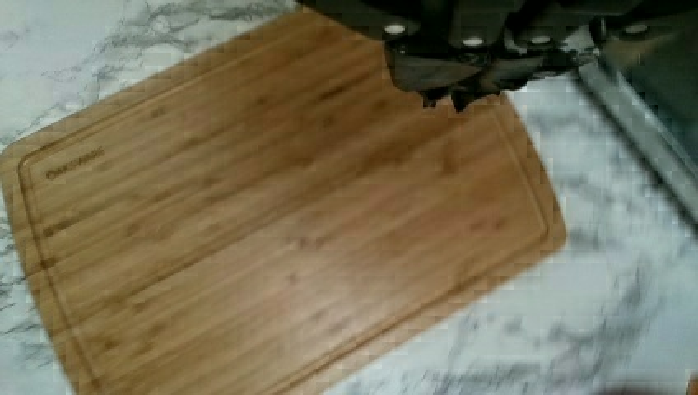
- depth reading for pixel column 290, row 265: 41.5 cm
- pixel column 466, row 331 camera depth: 42.9 cm
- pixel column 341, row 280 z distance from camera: 41.5 cm
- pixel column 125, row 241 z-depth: 41.2 cm
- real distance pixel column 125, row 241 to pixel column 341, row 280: 17.7 cm
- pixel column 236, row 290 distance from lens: 40.9 cm
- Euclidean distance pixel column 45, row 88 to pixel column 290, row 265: 26.5 cm
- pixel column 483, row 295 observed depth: 42.3 cm
